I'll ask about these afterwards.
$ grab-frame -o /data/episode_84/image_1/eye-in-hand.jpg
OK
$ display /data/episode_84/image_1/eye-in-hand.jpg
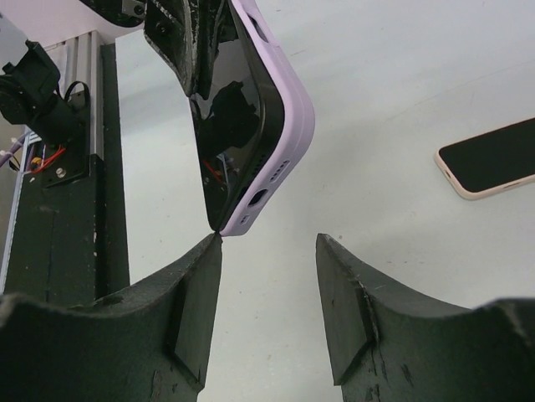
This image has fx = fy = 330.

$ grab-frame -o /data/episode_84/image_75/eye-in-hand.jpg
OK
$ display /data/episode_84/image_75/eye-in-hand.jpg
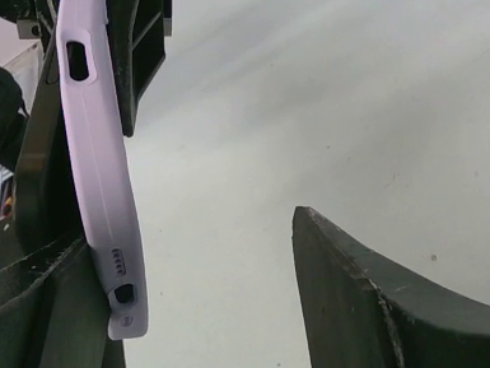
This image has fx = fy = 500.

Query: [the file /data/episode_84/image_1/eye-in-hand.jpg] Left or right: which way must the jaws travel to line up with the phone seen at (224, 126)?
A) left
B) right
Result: A
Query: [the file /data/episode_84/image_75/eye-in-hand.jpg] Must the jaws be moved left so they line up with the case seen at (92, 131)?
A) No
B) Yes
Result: B
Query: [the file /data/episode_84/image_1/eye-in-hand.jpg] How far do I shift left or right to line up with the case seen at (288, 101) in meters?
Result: 0.007 m to the right
